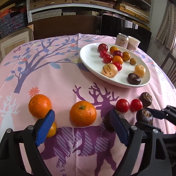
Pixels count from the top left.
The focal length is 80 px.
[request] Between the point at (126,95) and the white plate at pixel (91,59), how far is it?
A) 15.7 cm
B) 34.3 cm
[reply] A)
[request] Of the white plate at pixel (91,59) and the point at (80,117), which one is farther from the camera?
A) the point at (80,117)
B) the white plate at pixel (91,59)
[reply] B)
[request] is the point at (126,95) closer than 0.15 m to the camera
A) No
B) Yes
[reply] A)
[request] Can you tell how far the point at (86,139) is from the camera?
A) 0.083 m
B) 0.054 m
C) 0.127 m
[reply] C)
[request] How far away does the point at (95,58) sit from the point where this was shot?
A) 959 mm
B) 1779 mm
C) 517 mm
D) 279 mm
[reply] D)
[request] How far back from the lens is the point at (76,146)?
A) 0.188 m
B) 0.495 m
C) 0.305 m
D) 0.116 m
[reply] D)
